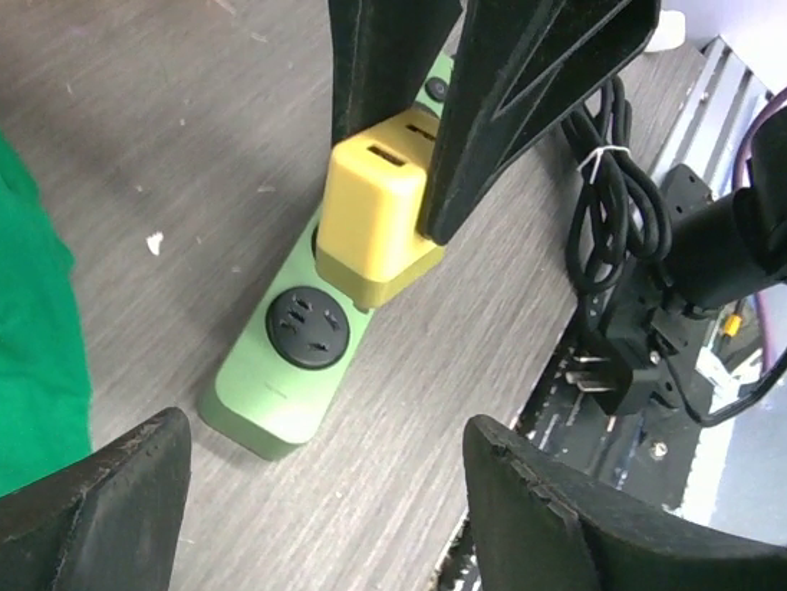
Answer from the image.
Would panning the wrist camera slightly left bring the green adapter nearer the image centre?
yes
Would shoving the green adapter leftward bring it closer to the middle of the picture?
no
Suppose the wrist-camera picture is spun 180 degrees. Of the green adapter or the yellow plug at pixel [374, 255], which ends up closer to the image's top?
the green adapter
